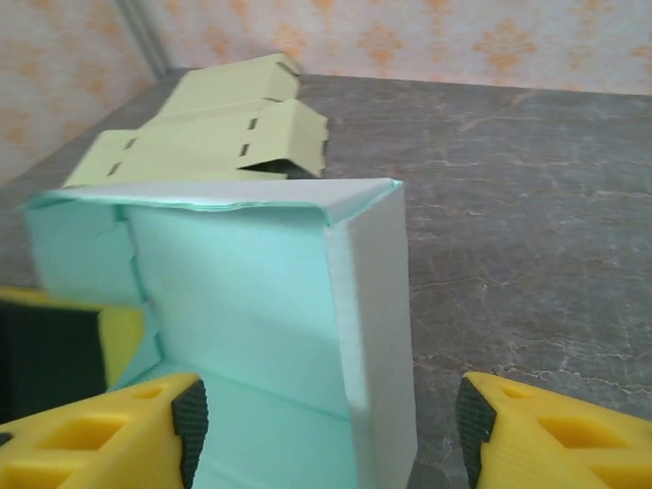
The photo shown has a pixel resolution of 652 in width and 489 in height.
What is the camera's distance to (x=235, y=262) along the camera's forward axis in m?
0.169

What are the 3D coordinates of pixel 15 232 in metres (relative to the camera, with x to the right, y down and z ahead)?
(-0.336, -0.009, 0.422)

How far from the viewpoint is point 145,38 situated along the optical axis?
25.93 inches

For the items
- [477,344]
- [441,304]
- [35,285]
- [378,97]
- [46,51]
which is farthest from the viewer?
[46,51]

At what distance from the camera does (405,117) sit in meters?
0.425

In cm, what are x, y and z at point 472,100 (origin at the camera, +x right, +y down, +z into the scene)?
(15.2, -15.0, 42.3)

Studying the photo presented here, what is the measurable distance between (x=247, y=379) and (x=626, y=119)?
0.386m

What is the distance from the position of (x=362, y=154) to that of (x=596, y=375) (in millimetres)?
265

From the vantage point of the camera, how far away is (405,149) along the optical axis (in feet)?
1.265

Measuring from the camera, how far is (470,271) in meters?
0.274

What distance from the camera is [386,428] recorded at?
0.120m

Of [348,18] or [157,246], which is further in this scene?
[348,18]

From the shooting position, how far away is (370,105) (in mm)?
457

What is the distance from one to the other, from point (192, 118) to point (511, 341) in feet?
1.326

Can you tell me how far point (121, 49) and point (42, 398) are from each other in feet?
2.196

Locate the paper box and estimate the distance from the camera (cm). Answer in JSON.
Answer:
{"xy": [234, 295], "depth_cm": 17.8}

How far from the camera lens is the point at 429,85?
0.462m

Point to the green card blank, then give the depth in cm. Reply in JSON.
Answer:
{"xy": [204, 132], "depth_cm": 42.3}

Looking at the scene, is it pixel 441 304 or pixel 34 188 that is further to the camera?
pixel 34 188
